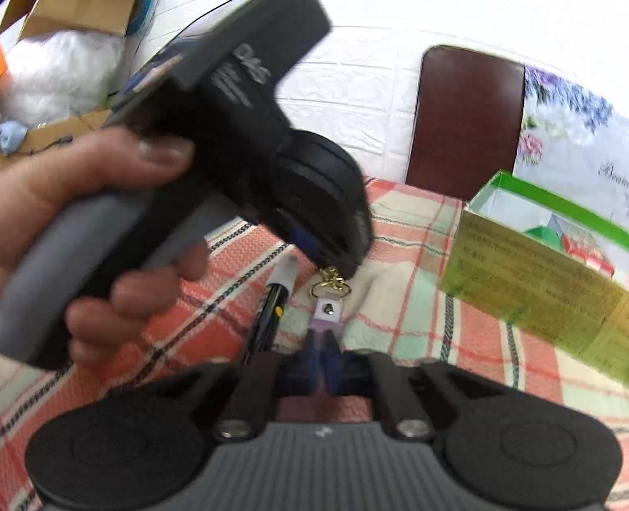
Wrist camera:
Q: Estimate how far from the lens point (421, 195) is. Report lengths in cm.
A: 42.1 centimetres
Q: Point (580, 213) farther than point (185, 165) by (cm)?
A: 16.9 centimetres
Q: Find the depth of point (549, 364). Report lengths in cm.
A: 14.6 centimetres
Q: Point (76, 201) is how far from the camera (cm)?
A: 7.7 centimetres
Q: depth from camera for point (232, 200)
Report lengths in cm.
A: 12.1 centimetres
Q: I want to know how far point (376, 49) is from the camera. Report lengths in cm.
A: 41.2 centimetres
